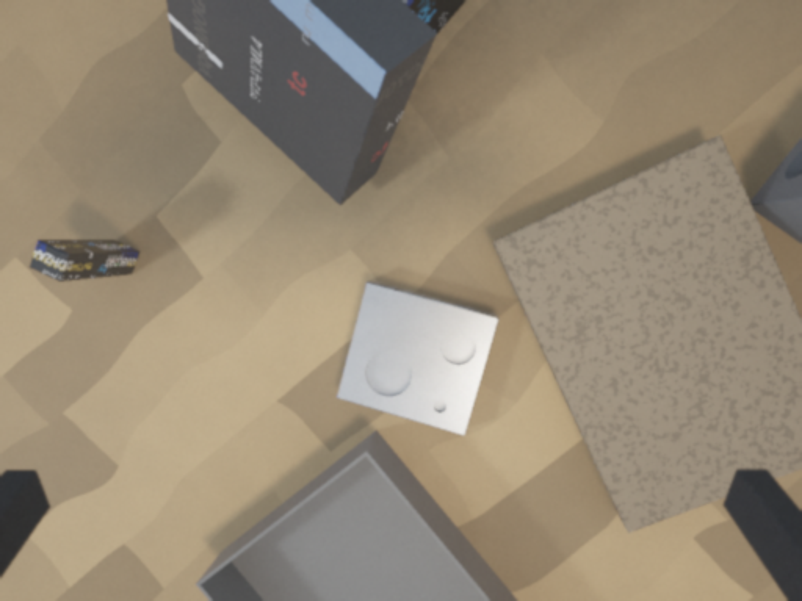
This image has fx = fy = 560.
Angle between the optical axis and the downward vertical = 9 deg
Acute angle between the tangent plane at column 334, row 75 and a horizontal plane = 58 deg
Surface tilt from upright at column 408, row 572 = 90 deg
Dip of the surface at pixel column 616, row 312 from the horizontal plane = 0 deg
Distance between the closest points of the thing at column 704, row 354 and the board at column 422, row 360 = 1.1cm
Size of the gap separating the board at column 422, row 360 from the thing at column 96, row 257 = 11.2cm
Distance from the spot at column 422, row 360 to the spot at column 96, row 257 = 14.7cm
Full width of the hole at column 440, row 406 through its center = 0.6cm
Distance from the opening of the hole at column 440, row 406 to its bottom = 0.4cm
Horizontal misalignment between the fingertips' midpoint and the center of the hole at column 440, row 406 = 3.6cm
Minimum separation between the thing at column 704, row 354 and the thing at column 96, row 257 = 16.7cm
